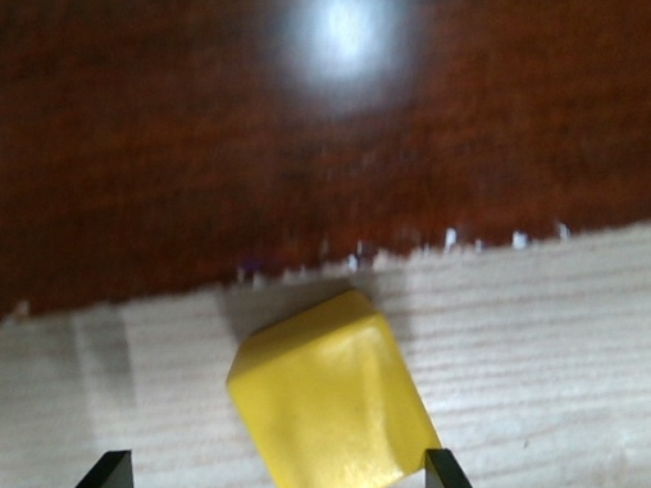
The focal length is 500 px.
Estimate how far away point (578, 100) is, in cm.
9.8
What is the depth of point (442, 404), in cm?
19.4
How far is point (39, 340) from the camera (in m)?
0.183
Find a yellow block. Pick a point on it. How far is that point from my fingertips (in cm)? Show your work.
Where the fingertips would meet: at (279, 457), depth: about 16.4 cm
Yellow block: at (322, 387), depth: about 14.2 cm
Forward = object depth - fingertip depth = 14.2 - 16.4 = -2.2 cm
Right of the fingertips: about 1.4 cm
Down from the fingertips: about -2.8 cm
Total distance = sqrt(forward^2 + right^2 + down^2) = sqrt((-2.2)^2 + 1.4^2 + (-2.8)^2) = 3.8 cm
